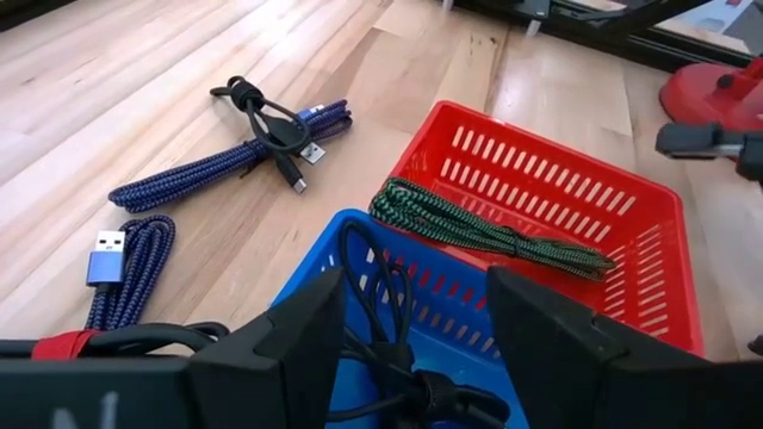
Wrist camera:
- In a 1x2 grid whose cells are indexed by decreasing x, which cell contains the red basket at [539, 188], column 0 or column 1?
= column 0
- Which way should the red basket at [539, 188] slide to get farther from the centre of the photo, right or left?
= right
